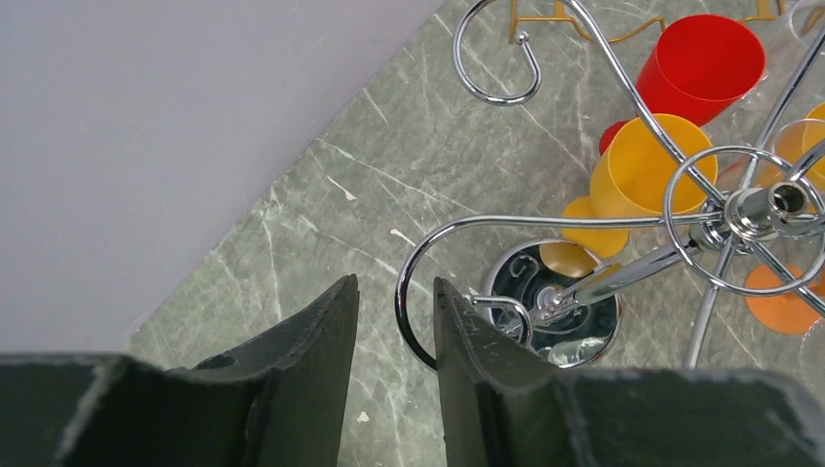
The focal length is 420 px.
How far is the yellow cup seen at (634,170) in front of your fingers, counting only the direction they point? No need to be exact.

0.21 meters

From the jaws, how far left or right is the yellow cup seen at (634,170)? No need to be exact.

Right: 0.21 meters

